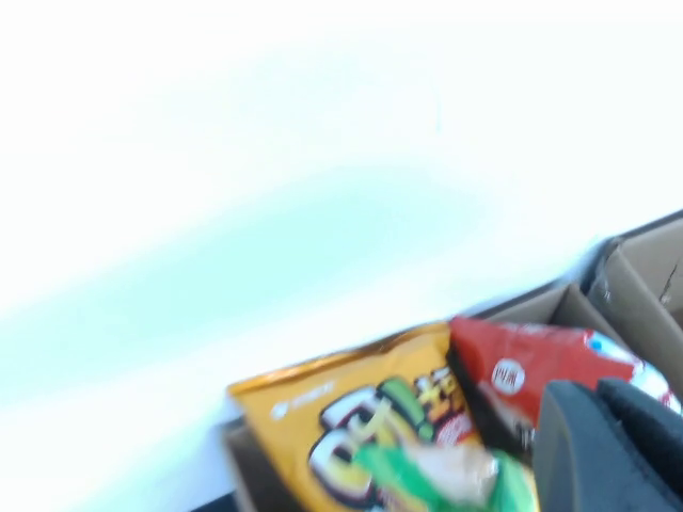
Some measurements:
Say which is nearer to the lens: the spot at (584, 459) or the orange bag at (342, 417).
the spot at (584, 459)
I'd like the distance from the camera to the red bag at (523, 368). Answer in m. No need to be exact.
0.42 m
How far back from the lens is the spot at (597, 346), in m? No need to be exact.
0.41 m
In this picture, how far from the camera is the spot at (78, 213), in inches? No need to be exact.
11 in
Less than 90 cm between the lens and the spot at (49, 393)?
yes
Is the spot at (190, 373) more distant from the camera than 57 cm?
no
